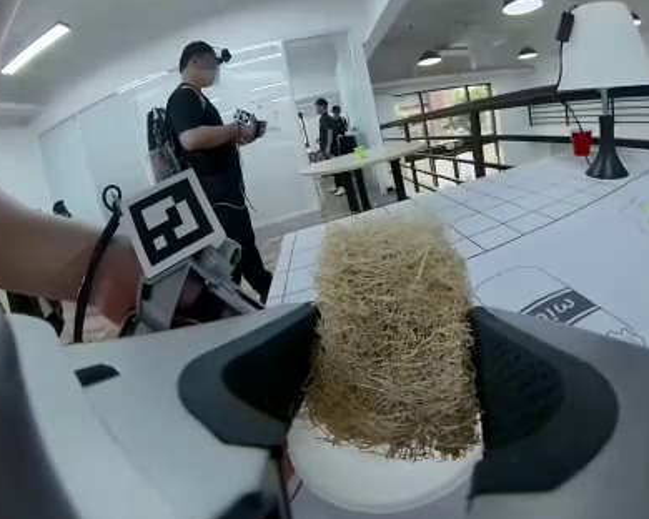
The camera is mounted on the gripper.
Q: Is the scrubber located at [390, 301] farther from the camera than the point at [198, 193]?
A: no
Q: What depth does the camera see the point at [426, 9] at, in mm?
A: roughly 2756 mm
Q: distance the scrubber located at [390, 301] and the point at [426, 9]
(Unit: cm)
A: roughly 534.1 cm
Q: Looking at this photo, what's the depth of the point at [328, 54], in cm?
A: roughly 277.2 cm
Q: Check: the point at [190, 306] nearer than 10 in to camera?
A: yes
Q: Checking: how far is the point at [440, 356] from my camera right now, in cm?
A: roughly 7.8 cm
